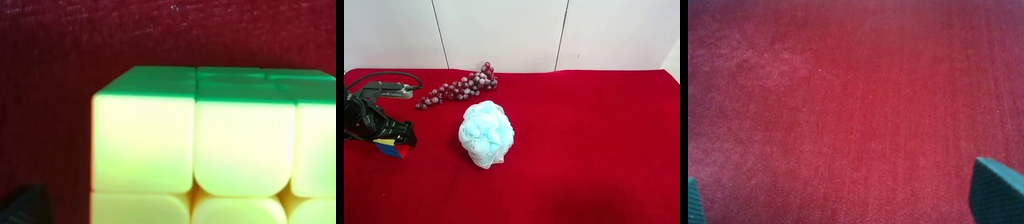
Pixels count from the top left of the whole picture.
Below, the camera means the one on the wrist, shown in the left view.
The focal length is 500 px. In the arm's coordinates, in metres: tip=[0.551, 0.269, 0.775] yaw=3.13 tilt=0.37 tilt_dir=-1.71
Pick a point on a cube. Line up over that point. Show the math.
Cube: at (239, 186)
Where the gripper would land: (256, 213)
Offset right in the image: about -0.004 m
Offset up in the image: about 0.010 m
Image right, in the arm's axes = (cos(yaw), sin(yaw)) = (cos(3.13), sin(3.13)) = (-1.000, 0.012)
Image up, in the arm's axes = (-sin(yaw), cos(yaw)) = (-0.012, -1.000)
Move = offset right * image right + offset up * image up = -0.004 * (-1.000, 0.012) + 0.010 * (-0.012, -1.000) = (0.004, -0.010) m
New position = tip + move = (0.551, 0.269) + (0.004, -0.010) = (0.555, 0.259) m
Distance to move = sqrt(0.004^2 + (-0.010)^2) = 0.011 m
Lined up already (within 0.02 m)? 0.011 < 0.02, so yes
